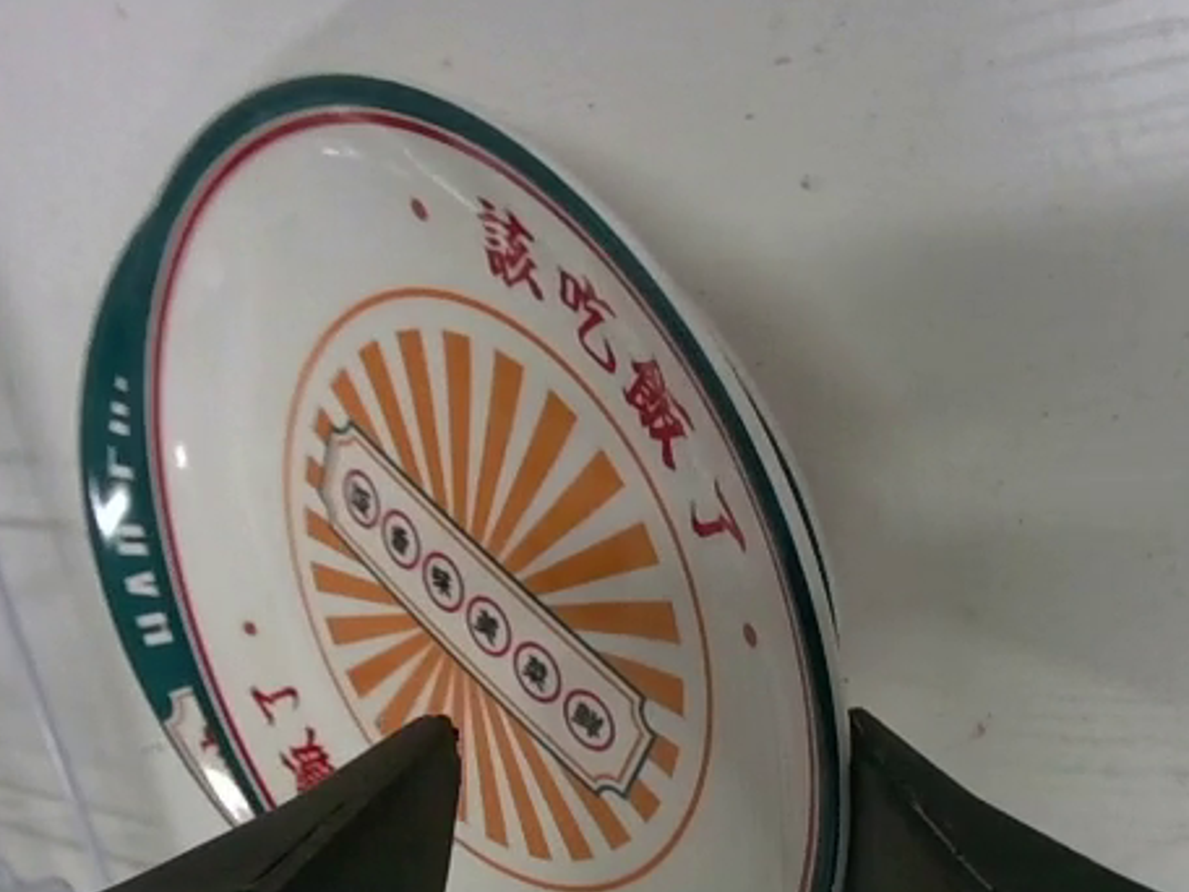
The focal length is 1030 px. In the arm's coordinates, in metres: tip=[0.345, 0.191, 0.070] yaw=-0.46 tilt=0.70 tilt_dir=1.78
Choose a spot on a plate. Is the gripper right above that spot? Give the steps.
Plate: pixel (426, 455)
Spot straight below the gripper: (705, 679)
Offset right in the picture ~ -0.062 m
Offset up in the picture ~ 0.030 m
Picture right, in the arm's axes = (cos(yaw), sin(yaw)) = (cos(-0.46), sin(-0.46)) = (0.896, -0.444)
Picture up, in the arm's axes = (-sin(yaw), cos(yaw)) = (0.444, 0.896)
Move = offset right * picture right + offset up * picture up = -0.062 * (0.896, -0.444) + 0.030 * (0.444, 0.896) = (-0.042, 0.054) m
New position = tip + move = (0.345, 0.191) + (-0.042, 0.054) = (0.303, 0.245) m
Distance to move = sqrt((-0.042)**2 + 0.054**2) = 0.068 m
Lined up (within 0.02 m)? 0.068 >= 0.02, so no
